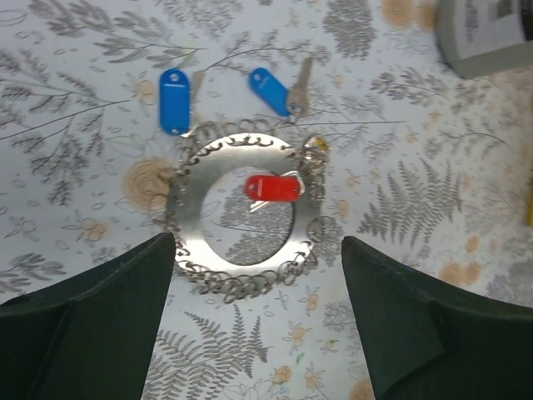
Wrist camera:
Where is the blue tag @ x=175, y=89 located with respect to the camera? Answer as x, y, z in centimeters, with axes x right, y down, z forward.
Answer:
-6.2, -8.3, 24.0
